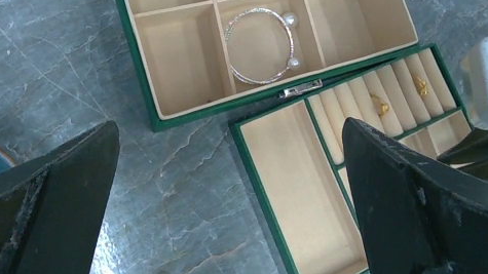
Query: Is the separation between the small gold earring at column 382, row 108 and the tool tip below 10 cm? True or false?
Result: false
